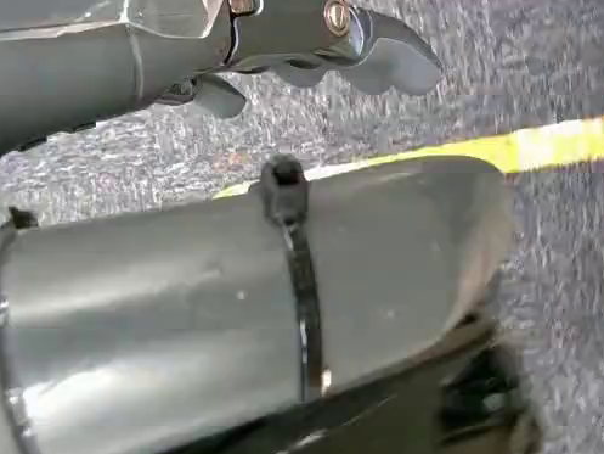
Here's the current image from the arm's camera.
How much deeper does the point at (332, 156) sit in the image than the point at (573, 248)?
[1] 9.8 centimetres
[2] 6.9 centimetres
1
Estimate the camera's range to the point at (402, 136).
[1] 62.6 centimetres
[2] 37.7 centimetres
1
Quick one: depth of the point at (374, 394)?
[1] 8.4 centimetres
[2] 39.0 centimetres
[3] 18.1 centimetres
3
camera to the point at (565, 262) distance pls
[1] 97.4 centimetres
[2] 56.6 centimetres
2
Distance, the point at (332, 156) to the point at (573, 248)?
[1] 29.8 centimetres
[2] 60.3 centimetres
1
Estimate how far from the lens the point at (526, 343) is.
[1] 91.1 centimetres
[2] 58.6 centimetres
2
